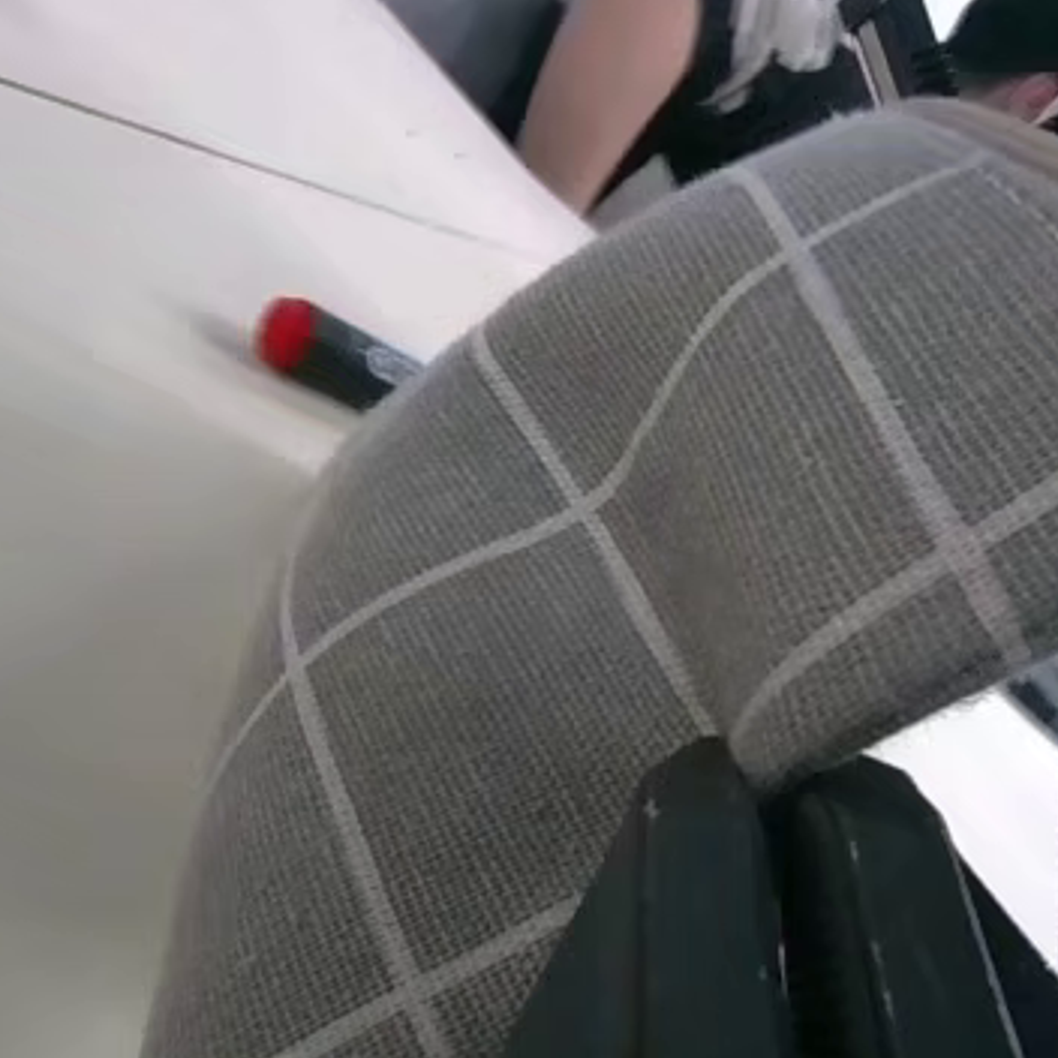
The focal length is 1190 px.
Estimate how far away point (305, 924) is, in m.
0.109
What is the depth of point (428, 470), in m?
0.138
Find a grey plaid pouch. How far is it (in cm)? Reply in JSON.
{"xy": [933, 395], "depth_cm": 9.6}
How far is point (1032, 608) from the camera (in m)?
0.084
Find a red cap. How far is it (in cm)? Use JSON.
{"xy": [287, 329], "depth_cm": 30.7}
